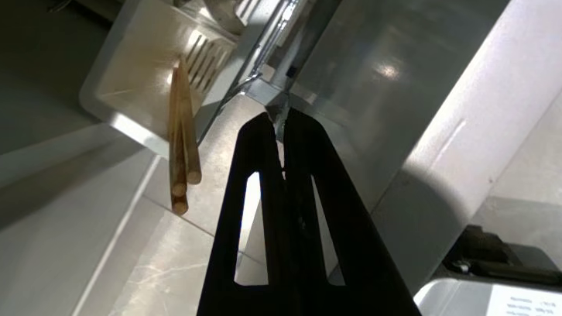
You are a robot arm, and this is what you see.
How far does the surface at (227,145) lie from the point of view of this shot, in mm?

~878 mm

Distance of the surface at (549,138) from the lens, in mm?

~880 mm

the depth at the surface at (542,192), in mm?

~897 mm

